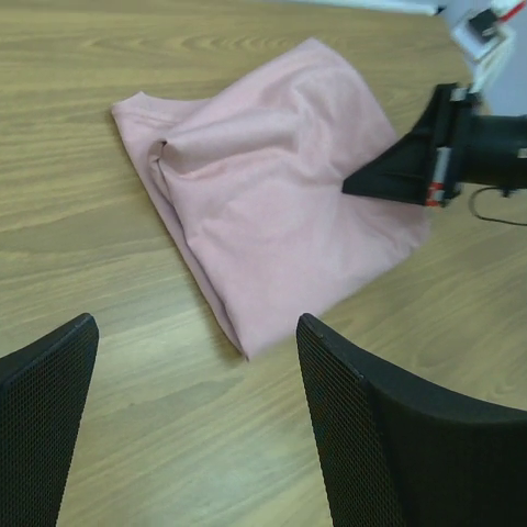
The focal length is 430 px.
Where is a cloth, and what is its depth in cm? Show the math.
Location: (243, 169)
Endpoints: (229, 86), (344, 297)
Size in pixels = sqrt((344 - 229)^2 + (297 - 86)^2) = 240 px
True size: about 21.8 cm
Distance = focal length * true size / size in pixels = 430 * 21.8 / 240 = 39.1 cm
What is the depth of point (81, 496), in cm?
27.8
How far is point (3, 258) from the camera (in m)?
0.301
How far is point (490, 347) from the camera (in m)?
0.488
